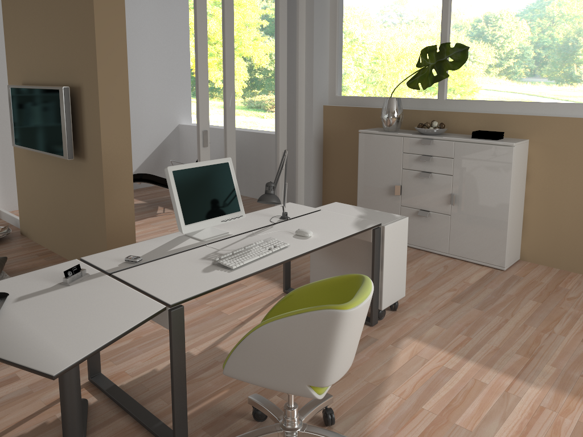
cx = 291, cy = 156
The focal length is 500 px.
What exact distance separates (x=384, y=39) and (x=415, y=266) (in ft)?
7.86

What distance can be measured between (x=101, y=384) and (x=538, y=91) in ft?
13.1

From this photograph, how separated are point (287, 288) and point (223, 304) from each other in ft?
1.68

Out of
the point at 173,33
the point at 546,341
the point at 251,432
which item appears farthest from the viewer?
the point at 173,33

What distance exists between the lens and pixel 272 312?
7.43ft

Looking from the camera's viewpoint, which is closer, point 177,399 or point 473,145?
point 177,399

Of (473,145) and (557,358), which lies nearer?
(557,358)

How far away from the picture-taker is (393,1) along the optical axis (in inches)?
204

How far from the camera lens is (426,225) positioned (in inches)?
184

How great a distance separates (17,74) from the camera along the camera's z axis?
4.78 m

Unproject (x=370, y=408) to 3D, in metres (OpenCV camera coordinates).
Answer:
(0.39, 1.24, 2.48)

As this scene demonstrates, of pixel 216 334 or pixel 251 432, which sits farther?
pixel 216 334

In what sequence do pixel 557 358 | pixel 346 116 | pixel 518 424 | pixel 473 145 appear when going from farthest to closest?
pixel 346 116 > pixel 473 145 > pixel 557 358 > pixel 518 424

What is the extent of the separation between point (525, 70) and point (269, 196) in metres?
2.86

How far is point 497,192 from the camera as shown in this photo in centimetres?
420

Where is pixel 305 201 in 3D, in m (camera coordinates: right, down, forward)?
(0.17, 0.53, 5.93)

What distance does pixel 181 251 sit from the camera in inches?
106

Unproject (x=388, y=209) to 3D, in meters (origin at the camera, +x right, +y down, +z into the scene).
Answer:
(0.95, 0.52, 4.95)

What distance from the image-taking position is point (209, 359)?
9.53 feet

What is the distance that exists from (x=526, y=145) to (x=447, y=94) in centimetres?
94

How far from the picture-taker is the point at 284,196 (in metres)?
3.28

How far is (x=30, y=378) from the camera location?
2715mm

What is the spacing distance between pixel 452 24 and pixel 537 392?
333cm
